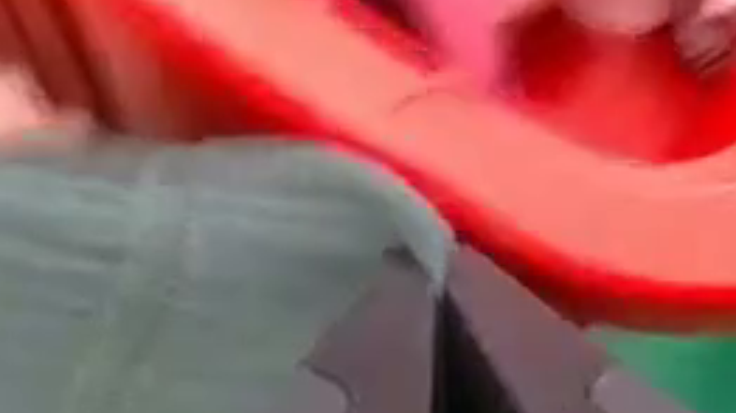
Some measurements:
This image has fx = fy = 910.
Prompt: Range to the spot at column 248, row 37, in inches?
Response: Approximately 5.1 inches.

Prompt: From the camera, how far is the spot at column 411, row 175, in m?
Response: Roughly 0.124 meters from the viewpoint.

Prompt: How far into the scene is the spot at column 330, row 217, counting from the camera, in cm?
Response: It's 12.8 centimeters away.

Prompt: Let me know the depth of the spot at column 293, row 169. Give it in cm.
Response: Maybe 13.2 centimeters.

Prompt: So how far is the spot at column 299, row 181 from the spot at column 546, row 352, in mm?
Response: The distance is about 61 millimeters.

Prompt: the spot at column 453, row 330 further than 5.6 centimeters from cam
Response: Yes

